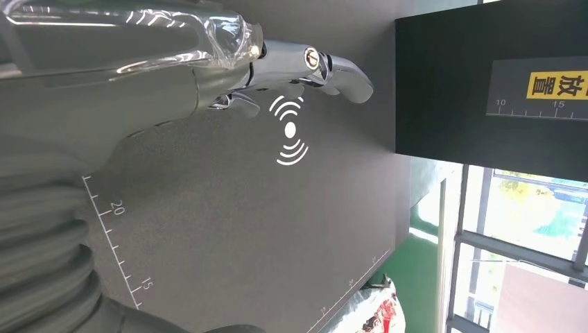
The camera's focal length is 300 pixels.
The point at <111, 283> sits 151 millimeters from the camera.
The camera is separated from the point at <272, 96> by 210 millimeters.
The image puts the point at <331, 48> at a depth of 248 millimeters.
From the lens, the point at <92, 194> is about 139 millimeters away.
